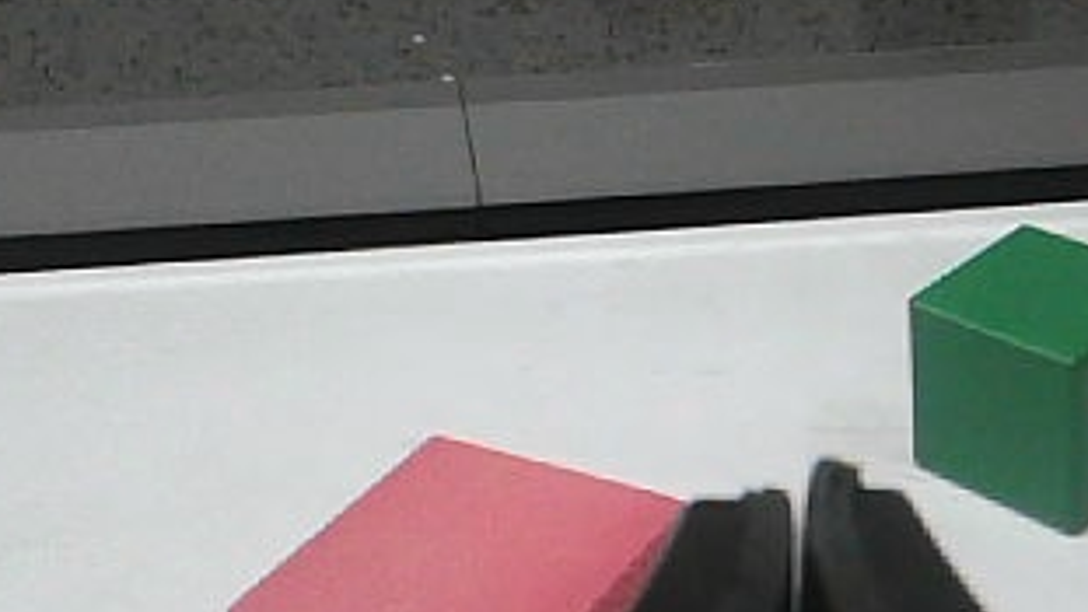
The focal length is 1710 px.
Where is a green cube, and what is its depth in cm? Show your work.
Position in the image: (1051, 340)
Edges: (1047, 232), (1047, 522)
Size in the image = 522 − 232 = 290 px
Real size ≈ 7.1 cm
Distance = focal length × real size ÷ size in the image = 1710 × 7.1 ÷ 290 = 41.9 cm
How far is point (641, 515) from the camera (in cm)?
31.9
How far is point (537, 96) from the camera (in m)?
0.528
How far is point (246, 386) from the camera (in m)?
0.479
